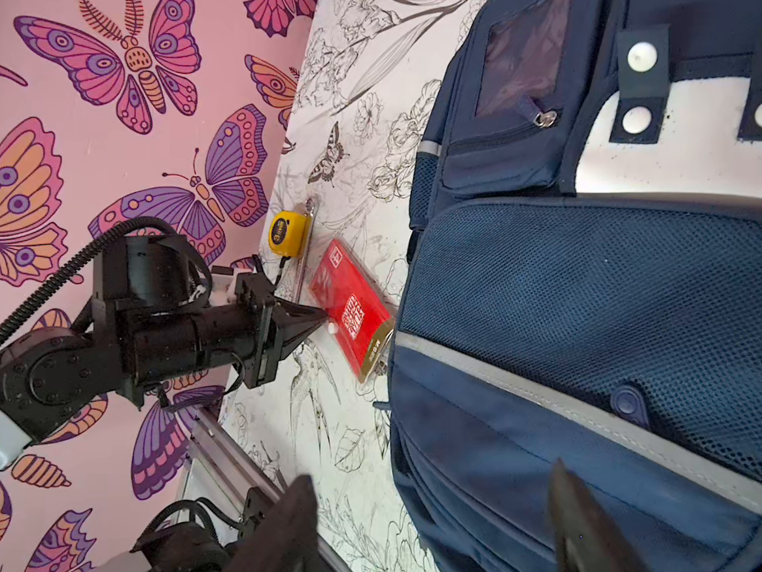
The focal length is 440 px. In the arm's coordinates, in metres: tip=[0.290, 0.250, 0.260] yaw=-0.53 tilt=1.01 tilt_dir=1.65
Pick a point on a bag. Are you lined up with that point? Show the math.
Bag: at (737, 292)
Where the gripper would land if it went straight down: (632, 447)
Gap right in the image ≈ 0.046 m
Gap up in the image ≈ 0.057 m
Image right, in the arm's axes = (cos(yaw), sin(yaw)) = (cos(-0.53), sin(-0.53)) = (0.863, -0.506)
Image up, in the arm's axes = (-sin(yaw), cos(yaw)) = (0.506, 0.863)
Move = gap right · image right + gap up · image up = 0.046 · (0.863, -0.506) + 0.057 · (0.506, 0.863) = (0.069, 0.026) m
Target = tip + move = (0.290, 0.250) + (0.069, 0.026) = (0.359, 0.276) m
Length of the move = √(0.069² + 0.026²) = 0.074 m
Lined up (within 0.02 m)? 0.074 ≥ 0.02, so no
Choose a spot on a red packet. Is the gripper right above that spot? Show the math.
Red packet: at (345, 292)
Where the gripper would land if it went straight down: (632, 447)
Gap right in the image ≈ -0.342 m
Gap up in the image ≈ 0.129 m
Image right, in the arm's axes = (cos(yaw), sin(yaw)) = (cos(-0.53), sin(-0.53)) = (0.863, -0.506)
Image up, in the arm's axes = (-sin(yaw), cos(yaw)) = (0.506, 0.863)
Move = gap right · image right + gap up · image up = -0.342 · (0.863, -0.506) + 0.129 · (0.506, 0.863) = (-0.230, 0.284) m
Target = tip + move = (0.290, 0.250) + (-0.230, 0.284) = (0.060, 0.534) m
Length of the move = √((-0.230)² + 0.284²) = 0.365 m
Lined up (within 0.02 m)? 0.365 ≥ 0.02, so no
